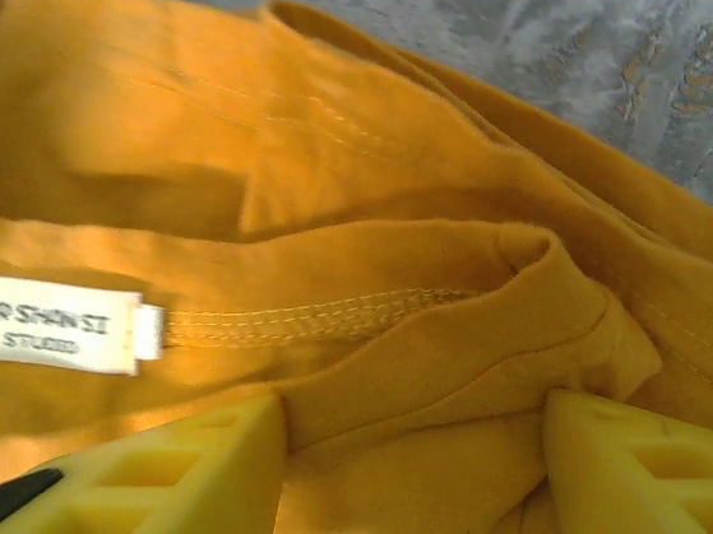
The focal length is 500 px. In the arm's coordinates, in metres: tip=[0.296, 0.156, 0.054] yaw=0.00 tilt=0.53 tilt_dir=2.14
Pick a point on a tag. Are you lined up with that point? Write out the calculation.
Tag: at (65, 328)
Going straight down, the gripper lands at: (415, 417)
Error right in the picture ≈ -0.067 m
Error up in the picture ≈ 0.017 m
Picture right, in the arm's axes = (cos(yaw), sin(yaw)) = (cos(0.00), sin(0.00)) = (1.000, 0.000)
Picture up, in the arm's axes = (-sin(yaw), cos(yaw)) = (0.000, 1.000)
Move = error right × picture right + error up × picture up = -0.067 × (1.000, 0.000) + 0.017 × (0.000, 1.000) = (-0.067, 0.017) m
Goal = tip + move = (0.296, 0.156) + (-0.067, 0.017) = (0.229, 0.173) m
Distance to move = √((-0.067)² + 0.017²) = 0.069 m
Lined up (within 0.02 m)? 0.069 ≥ 0.02, so no
